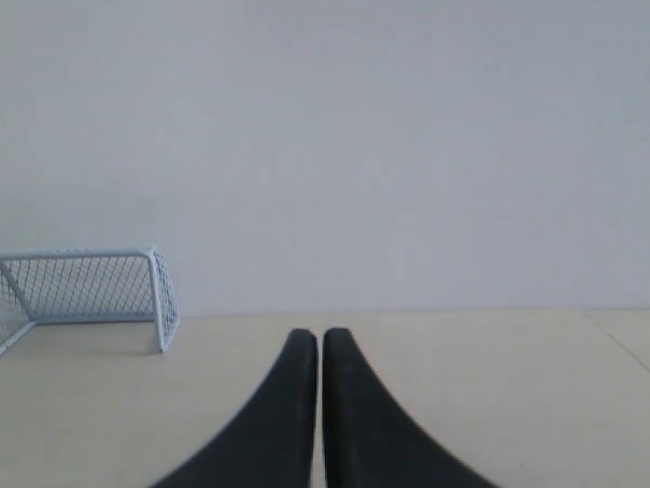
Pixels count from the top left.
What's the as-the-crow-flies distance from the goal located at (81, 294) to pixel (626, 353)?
That's roughly 65.5 cm.

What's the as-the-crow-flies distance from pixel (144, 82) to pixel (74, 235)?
That's roughly 21.3 cm.

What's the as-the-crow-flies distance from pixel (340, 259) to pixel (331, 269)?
That's roughly 1.9 cm.

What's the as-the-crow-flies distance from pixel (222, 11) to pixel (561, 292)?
That's roughly 54.0 cm.

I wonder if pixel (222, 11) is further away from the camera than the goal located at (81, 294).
Nope.

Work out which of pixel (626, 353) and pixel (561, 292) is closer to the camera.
Pixel (626, 353), by the look of it.

